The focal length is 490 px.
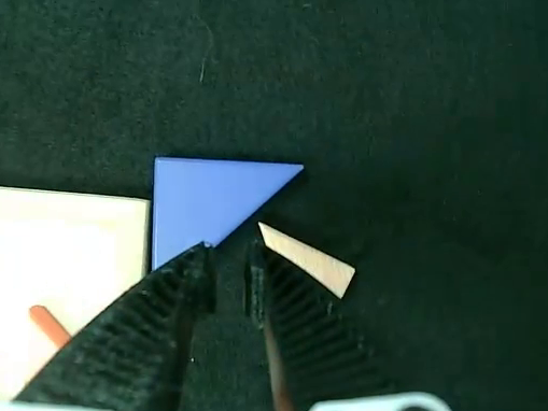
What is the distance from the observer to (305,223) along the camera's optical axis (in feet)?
0.554

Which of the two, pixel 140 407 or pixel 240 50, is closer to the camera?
pixel 140 407

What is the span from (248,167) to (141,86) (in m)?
0.047

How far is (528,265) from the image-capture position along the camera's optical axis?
17.2 centimetres

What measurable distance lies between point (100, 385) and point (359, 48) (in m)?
0.131

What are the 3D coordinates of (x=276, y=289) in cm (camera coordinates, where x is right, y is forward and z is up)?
(0.0, 11.5, -2.0)

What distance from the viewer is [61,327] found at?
6.54 inches

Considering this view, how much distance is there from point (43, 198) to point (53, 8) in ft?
0.213

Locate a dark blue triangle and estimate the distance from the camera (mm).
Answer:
(207, 197), 159 mm

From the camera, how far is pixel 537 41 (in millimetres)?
167

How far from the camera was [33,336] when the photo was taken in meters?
0.167

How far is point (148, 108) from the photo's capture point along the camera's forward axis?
16.5cm

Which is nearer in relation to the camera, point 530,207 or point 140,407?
point 140,407

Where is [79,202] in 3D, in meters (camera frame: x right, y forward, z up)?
(-0.065, 0.162, 0.001)

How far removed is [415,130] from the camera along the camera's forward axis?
0.168 meters

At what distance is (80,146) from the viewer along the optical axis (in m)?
0.165

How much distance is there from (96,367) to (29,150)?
106 mm
